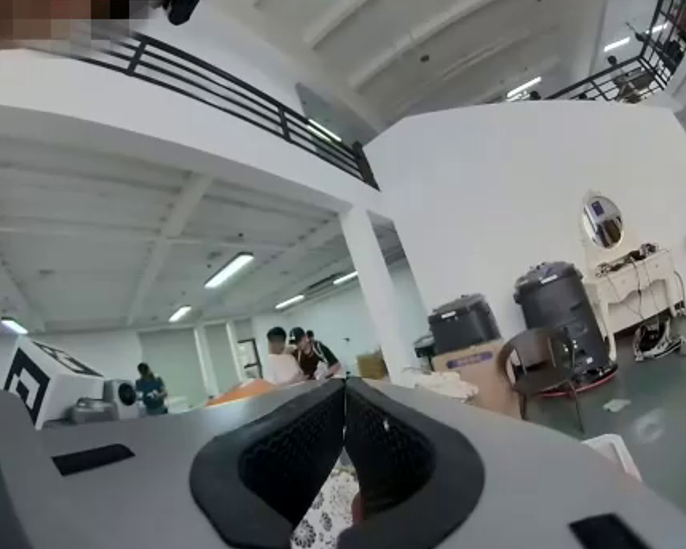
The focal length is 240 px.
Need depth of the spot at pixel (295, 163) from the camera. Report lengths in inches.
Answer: Approx. 70.1 in.
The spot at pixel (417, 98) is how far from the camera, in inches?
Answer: Approx. 202.6 in.
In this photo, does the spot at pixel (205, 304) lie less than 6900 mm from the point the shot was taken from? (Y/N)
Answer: Y.
